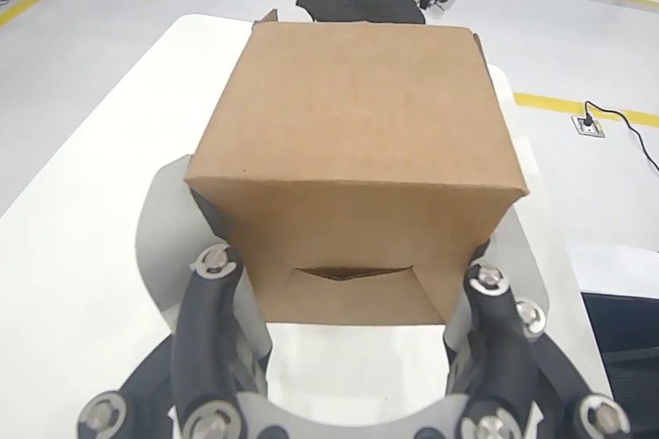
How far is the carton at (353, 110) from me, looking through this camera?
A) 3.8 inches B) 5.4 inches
A
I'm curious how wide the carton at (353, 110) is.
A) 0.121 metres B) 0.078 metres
B
